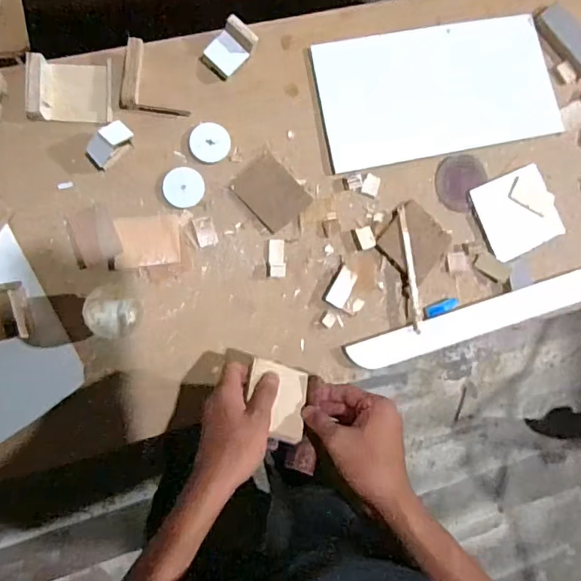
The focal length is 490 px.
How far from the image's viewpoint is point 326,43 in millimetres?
692

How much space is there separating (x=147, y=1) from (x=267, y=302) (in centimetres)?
48.4

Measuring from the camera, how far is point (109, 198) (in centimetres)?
63.9

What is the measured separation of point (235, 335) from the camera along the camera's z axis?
0.672 metres

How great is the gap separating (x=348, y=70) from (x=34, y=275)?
52.2cm

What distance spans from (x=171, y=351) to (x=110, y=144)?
0.278 meters

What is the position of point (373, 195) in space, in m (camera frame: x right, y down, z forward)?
(0.117, -0.138, 0.705)

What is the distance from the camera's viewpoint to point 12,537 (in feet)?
4.213

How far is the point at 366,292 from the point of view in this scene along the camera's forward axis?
70.3 centimetres

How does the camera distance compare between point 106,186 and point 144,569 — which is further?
point 106,186

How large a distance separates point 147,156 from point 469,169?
46.4 cm

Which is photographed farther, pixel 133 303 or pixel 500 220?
pixel 500 220

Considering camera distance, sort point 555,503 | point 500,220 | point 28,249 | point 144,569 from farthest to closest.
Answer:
point 555,503
point 500,220
point 28,249
point 144,569

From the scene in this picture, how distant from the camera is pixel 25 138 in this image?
61.4 cm

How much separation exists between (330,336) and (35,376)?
0.391 meters

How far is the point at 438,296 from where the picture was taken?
720 millimetres

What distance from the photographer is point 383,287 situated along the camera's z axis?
0.706 metres

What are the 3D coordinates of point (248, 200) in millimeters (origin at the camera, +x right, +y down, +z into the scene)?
(-59, -126, 675)

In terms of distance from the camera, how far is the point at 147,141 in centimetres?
64.8

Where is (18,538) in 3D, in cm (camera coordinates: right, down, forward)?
(-70.7, 63.8, 128.9)

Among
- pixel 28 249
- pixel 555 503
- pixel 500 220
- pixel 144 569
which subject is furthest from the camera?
pixel 555 503

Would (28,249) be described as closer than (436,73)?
Yes

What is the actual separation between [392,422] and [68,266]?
1.437ft
